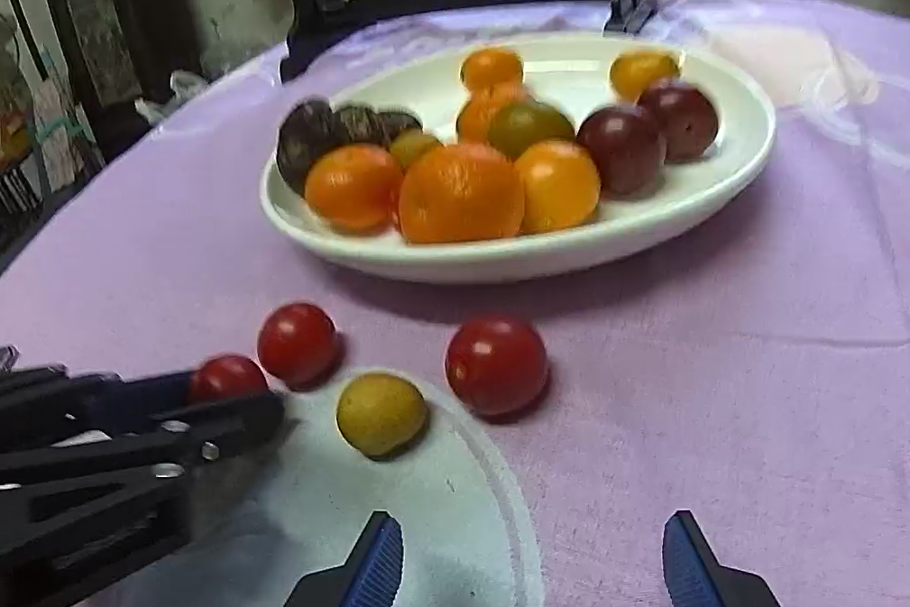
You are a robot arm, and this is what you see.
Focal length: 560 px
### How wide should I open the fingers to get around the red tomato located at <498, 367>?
Side to side, the width of the red tomato located at <498, 367> is about 0.031 m.

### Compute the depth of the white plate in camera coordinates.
From the lens, the white plate is about 0.323 m away.

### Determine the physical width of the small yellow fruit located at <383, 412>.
The estimated width of the small yellow fruit located at <383, 412> is 0.027 m.

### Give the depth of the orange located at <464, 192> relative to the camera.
Along the camera's viewing axis, the orange located at <464, 192> is 0.176 m out.

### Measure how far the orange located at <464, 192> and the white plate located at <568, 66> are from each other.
In the real scene, the orange located at <464, 192> and the white plate located at <568, 66> are separated by 0.211 m, point to point.

